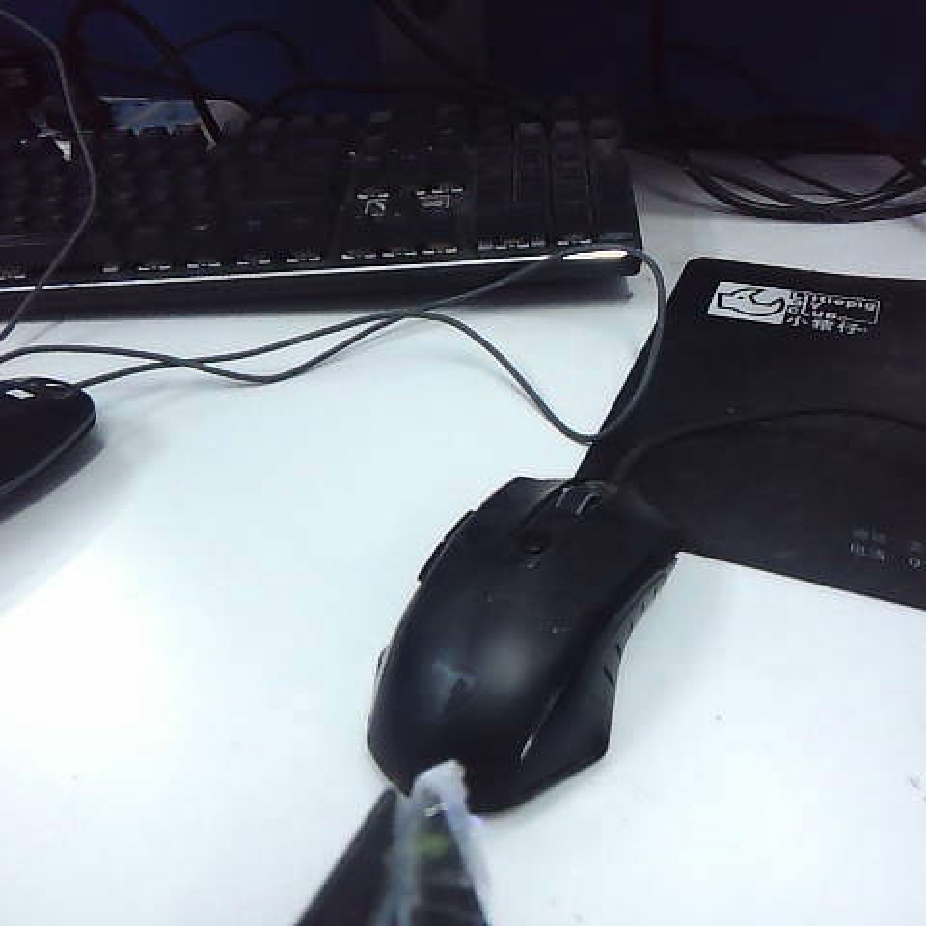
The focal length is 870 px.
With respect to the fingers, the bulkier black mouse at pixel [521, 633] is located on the right.
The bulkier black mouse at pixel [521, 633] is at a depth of 22 centimeters.
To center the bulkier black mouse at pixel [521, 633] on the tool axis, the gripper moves 1 centimeter to the right and 7 centimeters down.
